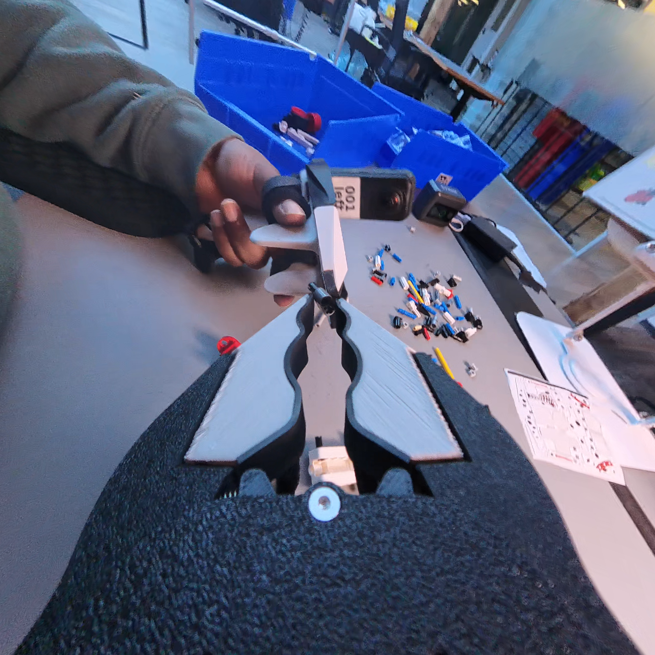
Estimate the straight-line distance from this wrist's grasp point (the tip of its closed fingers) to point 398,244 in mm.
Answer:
326

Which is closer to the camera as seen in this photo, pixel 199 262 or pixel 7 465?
pixel 7 465

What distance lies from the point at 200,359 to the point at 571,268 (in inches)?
152.67

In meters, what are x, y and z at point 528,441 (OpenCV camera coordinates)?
(0.216, 0.122, 0.294)

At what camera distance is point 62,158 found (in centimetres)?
25.1

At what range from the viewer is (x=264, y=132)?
0.365 meters

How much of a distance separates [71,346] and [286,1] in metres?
3.609

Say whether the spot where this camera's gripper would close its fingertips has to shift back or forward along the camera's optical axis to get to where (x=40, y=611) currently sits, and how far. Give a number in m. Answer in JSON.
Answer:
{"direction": "back", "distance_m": 0.031}

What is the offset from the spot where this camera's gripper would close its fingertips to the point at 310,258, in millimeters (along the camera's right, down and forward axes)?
(-14, -42, 71)

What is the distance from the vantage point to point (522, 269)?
1.793 ft

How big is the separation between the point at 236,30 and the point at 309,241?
3471mm

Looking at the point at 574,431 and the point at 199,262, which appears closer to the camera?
the point at 199,262

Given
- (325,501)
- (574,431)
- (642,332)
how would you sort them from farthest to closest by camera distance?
1. (642,332)
2. (574,431)
3. (325,501)

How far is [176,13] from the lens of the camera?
273.5cm

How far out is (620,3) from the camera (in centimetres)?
325.7

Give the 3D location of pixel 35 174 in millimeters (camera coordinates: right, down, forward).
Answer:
(-248, -130, 234)

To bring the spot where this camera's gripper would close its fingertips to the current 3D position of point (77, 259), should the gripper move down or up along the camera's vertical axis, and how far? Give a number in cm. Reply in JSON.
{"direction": "up", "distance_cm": 4.1}

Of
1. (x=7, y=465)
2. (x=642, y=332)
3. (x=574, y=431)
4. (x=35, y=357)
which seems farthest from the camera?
(x=642, y=332)

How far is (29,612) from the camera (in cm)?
12.1

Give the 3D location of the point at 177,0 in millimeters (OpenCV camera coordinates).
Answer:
(-1599, -3491, 2937)

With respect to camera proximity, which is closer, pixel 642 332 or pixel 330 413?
pixel 330 413

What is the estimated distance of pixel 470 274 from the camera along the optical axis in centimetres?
46.8

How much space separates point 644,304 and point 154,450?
2.220 m

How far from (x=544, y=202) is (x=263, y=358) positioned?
5.285 m

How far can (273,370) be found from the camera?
8.8 centimetres

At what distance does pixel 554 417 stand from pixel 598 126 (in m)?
4.873

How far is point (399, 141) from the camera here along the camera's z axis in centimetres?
59.3
